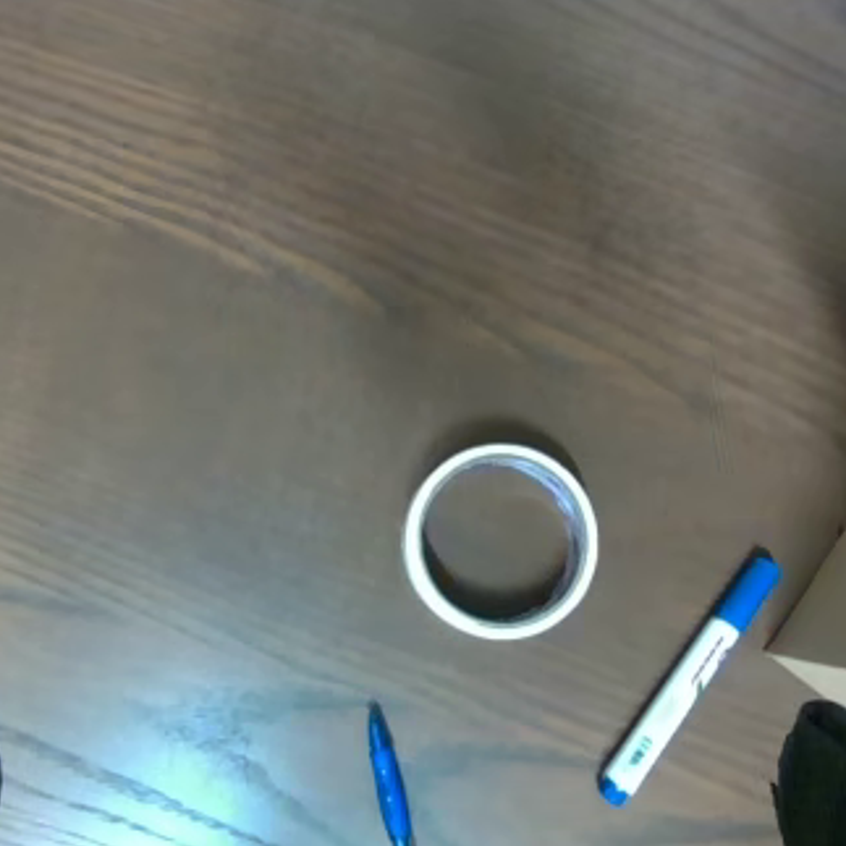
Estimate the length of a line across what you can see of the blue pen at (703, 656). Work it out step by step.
Physical size ≈ 14.2 cm
Endpoints: (606, 800), (770, 558)
Apparent size = √((770 − 606)² + (800 − 558)²) = 292 px
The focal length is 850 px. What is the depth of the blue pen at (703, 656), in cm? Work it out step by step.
Distance = focal length × physical size / apparent size = 850 × 14.2 / 292 = 41.3 cm
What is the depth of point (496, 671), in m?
0.413
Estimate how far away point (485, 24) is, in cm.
45.8
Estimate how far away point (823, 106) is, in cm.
46.5
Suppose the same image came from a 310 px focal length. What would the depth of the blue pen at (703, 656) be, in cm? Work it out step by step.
Distance = focal length × physical size / apparent size = 310 × 14.2 / 292 = 15.1 cm
